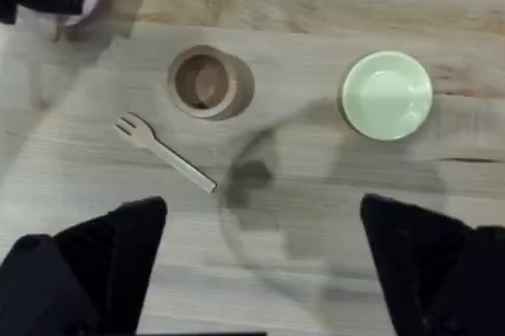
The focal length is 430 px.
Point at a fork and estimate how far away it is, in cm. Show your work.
Location: (164, 153)
Edges: (119, 117), (209, 193)
Apparent size = sqrt((209 - 119)^2 + (193 - 117)^2) = 118 px
Actual size: about 11.3 cm
Depth = focal length * actual size / apparent size = 430 * 11.3 / 118 = 41.2 cm
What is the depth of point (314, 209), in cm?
41.2
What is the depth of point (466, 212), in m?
0.405
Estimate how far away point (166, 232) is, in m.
0.421
